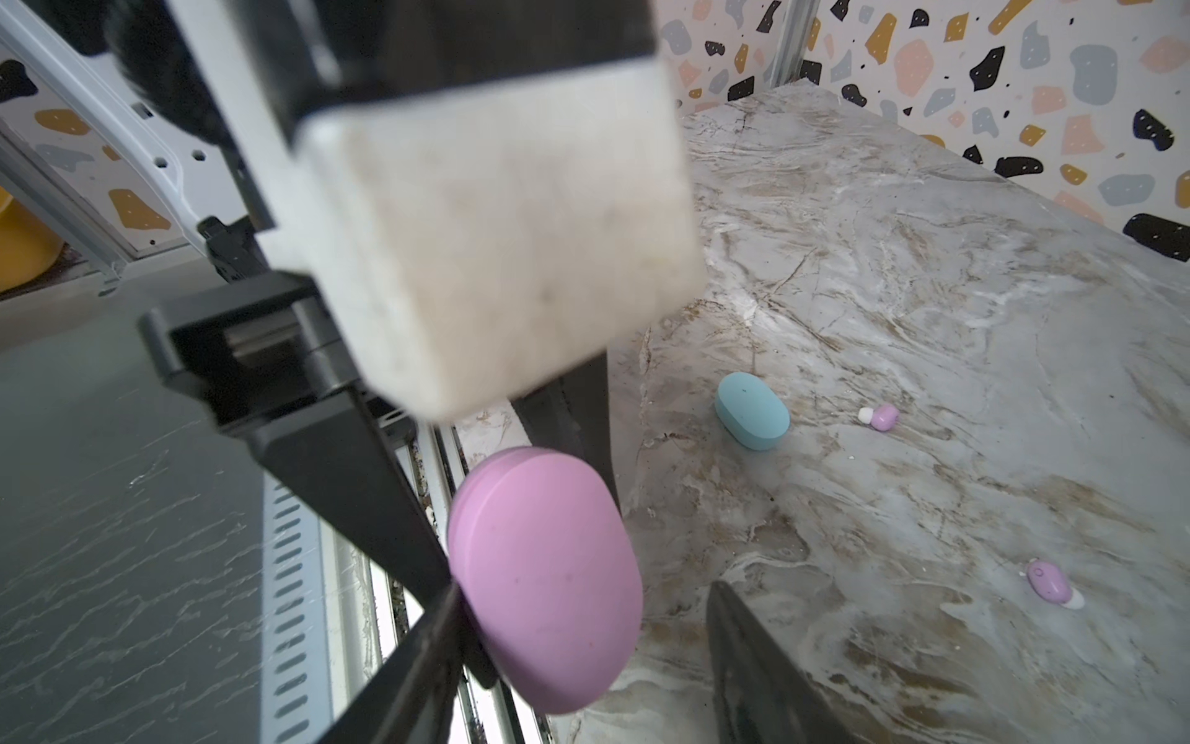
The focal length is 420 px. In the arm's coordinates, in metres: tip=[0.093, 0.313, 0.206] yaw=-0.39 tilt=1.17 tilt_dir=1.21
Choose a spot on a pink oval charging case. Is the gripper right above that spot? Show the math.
Pink oval charging case: at (543, 559)
Spot straight below the gripper: (580, 606)
Offset right in the image ≈ -0.008 m
Offset up in the image ≈ 0.008 m
Image right, in the arm's axes = (cos(yaw), sin(yaw)) = (cos(-0.39), sin(-0.39)) = (0.925, -0.380)
Image up, in the arm's axes = (-sin(yaw), cos(yaw)) = (0.380, 0.925)
Move = offset right * image right + offset up * image up = -0.008 * (0.925, -0.380) + 0.008 * (0.380, 0.925) = (-0.004, 0.010) m
Goal = tip + move = (0.093, 0.313) + (-0.004, 0.010) = (0.089, 0.323) m
Distance to move = sqrt((-0.004)^2 + 0.010^2) = 0.011 m
Lined up (within 0.02 m)? 0.011 < 0.02, so yes
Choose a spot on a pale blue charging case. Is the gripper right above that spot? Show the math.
Pale blue charging case: at (753, 414)
Spot straight below the gripper: (580, 606)
Offset right in the image ≈ 0.120 m
Offset up in the image ≈ 0.152 m
Image right, in the arm's axes = (cos(yaw), sin(yaw)) = (cos(-0.39), sin(-0.39)) = (0.925, -0.380)
Image up, in the arm's axes = (-sin(yaw), cos(yaw)) = (0.380, 0.925)
Move = offset right * image right + offset up * image up = 0.120 * (0.925, -0.380) + 0.152 * (0.380, 0.925) = (0.169, 0.095) m
Goal = tip + move = (0.093, 0.313) + (0.169, 0.095) = (0.262, 0.408) m
Distance to move = sqrt(0.169^2 + 0.095^2) = 0.194 m
Lined up (within 0.02 m)? 0.194 >= 0.02, so no
